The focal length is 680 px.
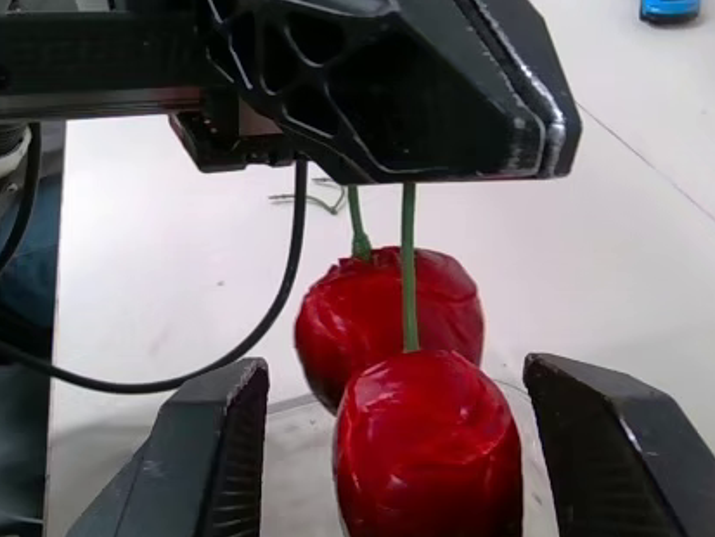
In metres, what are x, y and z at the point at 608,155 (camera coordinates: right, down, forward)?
(0.165, -0.074, 0.458)

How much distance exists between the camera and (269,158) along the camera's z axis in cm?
13.7

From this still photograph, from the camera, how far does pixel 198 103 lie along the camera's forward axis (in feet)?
0.406

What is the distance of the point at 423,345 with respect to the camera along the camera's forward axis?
93 mm

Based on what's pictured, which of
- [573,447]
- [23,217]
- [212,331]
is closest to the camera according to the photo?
[573,447]

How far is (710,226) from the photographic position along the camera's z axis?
391mm

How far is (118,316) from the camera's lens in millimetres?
402

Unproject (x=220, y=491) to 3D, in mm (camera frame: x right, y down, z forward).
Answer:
(-14, 23, 68)

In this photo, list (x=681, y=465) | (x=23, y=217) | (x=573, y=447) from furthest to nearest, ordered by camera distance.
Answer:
(x=23, y=217) > (x=573, y=447) > (x=681, y=465)

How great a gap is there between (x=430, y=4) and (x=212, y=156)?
0.246 feet

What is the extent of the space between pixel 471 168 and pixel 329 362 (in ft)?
0.109

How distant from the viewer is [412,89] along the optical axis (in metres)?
0.076

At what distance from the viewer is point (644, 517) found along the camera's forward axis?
0.064 m

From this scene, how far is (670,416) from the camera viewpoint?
7.3cm

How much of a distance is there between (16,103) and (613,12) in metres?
0.603

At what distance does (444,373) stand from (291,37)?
0.045 metres

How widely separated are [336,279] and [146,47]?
53mm

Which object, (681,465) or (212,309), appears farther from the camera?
(212,309)

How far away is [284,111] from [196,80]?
0.117 feet

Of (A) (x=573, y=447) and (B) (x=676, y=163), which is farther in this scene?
(B) (x=676, y=163)

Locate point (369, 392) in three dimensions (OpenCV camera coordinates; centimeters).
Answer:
(0.2, 1.5, 8.3)

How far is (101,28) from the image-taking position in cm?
11.3

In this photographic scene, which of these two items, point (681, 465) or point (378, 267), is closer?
point (681, 465)
